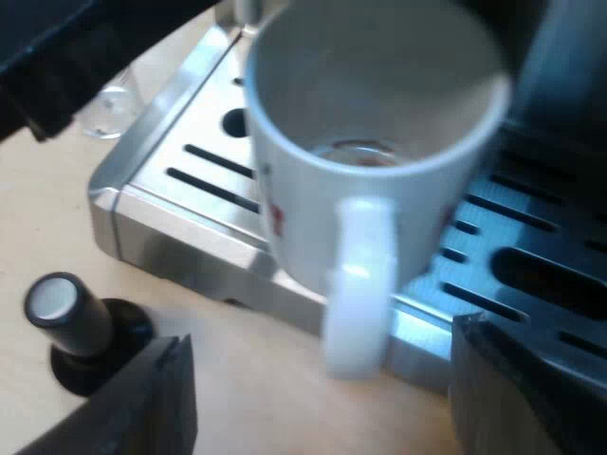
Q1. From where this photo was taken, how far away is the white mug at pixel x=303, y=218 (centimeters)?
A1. 19.2 cm.

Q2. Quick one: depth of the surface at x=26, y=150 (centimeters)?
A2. I'd estimate 35.1 cm.

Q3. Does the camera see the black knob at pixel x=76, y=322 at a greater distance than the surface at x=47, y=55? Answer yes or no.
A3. yes

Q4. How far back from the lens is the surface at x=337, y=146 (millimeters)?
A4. The camera is 252 mm from the surface at x=337, y=146.

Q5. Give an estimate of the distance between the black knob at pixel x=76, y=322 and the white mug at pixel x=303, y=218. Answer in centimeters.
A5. My estimate is 11.1 cm.

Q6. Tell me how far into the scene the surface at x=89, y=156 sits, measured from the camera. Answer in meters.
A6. Maybe 0.349 m.

